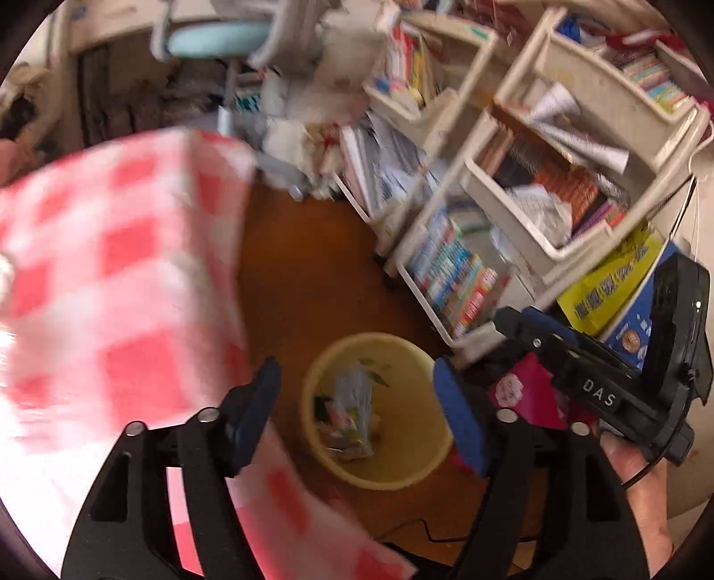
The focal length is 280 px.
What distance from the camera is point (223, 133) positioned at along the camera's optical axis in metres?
0.659

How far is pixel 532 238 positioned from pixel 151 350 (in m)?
0.476

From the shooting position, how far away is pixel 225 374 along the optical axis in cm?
14.7

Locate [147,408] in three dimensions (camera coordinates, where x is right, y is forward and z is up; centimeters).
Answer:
(-11.2, 10.7, -6.4)

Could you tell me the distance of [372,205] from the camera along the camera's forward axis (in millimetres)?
724

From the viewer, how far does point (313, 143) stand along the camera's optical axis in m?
0.721

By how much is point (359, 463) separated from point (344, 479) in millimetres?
248

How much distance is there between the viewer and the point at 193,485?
0.046 meters

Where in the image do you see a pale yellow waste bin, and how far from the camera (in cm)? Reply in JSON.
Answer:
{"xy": [429, 464], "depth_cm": 27.5}

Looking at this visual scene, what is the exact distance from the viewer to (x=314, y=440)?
9.92 inches

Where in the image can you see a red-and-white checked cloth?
(112, 277)

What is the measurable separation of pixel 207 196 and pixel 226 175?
50 millimetres

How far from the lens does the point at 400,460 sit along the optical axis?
1.196 ft

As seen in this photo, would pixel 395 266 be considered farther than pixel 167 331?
Yes

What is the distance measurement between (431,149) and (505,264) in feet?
1.052

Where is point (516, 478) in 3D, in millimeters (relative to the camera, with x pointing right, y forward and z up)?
(41, 48, -48)

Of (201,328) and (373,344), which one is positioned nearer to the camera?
(201,328)

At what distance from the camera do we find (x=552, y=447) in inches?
2.35

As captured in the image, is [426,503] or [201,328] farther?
[426,503]
